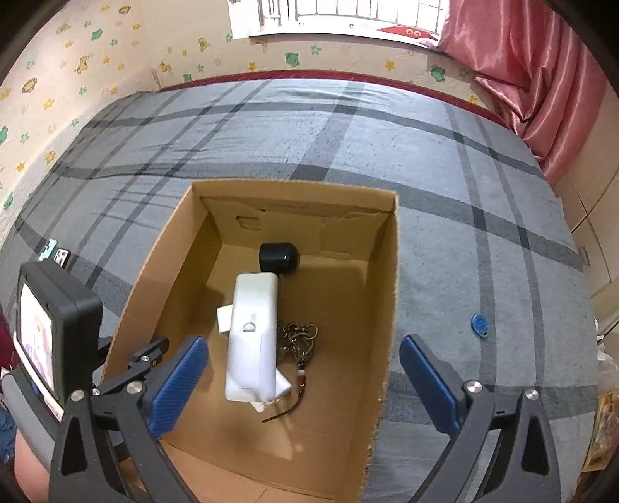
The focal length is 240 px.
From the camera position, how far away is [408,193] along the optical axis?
354 mm

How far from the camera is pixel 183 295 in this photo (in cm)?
23.9

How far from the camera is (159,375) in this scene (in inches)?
2.86

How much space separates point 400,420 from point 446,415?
0.585 feet

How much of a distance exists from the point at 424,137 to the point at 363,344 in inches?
19.22

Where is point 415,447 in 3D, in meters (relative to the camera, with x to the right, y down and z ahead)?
(0.115, 0.187, 0.177)

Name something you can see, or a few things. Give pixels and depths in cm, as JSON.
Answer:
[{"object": "black cap", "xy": [279, 257], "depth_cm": 26.3}, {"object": "white remote", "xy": [253, 333], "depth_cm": 20.9}, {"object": "keychain", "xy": [299, 341], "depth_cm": 24.5}, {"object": "blue tag", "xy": [479, 322], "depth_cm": 23.9}, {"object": "bed", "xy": [445, 194], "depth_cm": 35.4}]

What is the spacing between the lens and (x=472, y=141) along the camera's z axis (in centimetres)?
44.8

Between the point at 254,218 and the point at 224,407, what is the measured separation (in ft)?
0.705

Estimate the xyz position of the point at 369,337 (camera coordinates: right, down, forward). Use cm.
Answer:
(6.8, 7.4, 24.2)

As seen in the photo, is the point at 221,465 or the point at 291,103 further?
the point at 291,103

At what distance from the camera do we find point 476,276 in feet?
0.897

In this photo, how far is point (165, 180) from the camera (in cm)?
41.9

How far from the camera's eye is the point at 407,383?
217 mm

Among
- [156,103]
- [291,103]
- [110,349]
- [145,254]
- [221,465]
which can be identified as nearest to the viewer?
[110,349]

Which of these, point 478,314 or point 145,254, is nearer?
point 478,314

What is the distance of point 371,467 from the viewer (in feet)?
0.563

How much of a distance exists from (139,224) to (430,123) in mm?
709
